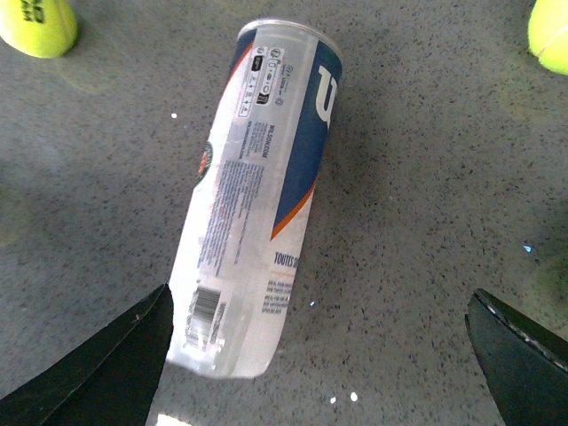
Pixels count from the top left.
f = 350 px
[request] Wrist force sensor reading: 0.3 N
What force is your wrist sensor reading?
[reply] My wrist force sensor is reading 0.3 N.
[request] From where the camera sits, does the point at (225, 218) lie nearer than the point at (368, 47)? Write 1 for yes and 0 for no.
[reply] 1
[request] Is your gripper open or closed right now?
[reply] Your gripper is open.
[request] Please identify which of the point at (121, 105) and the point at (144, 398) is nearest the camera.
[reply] the point at (144, 398)
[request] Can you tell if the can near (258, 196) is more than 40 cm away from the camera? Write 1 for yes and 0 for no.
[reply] 0
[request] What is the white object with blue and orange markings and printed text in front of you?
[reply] A cylindrical can
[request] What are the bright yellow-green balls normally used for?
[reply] They are normally used for playing tennis.
